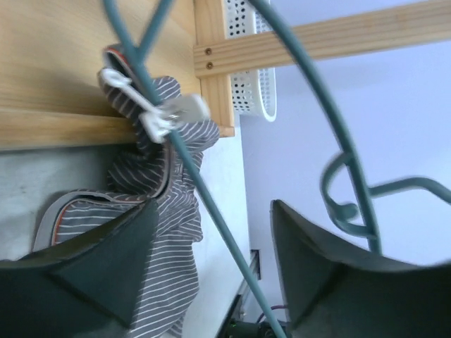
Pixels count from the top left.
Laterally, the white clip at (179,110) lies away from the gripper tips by 2.0 centimeters to the left.
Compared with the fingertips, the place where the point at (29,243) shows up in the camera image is lower.
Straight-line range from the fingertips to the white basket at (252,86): 38.7 centimeters.
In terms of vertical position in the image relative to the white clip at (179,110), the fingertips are further down.
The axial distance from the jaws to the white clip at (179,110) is 3.9 centimeters.
